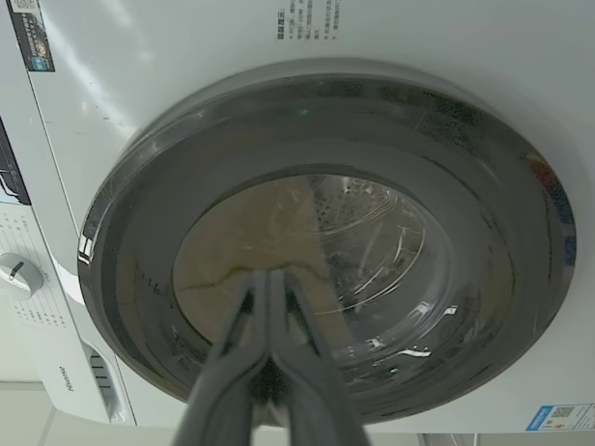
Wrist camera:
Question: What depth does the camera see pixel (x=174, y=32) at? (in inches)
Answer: 14.5 inches

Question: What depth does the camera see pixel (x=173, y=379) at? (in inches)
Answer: 22.0 inches

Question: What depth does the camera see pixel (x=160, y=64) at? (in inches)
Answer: 15.0 inches

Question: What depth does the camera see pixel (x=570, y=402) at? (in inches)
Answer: 26.5 inches

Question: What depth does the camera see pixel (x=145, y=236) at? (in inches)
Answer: 17.0 inches

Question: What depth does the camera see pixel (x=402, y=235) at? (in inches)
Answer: 21.4 inches

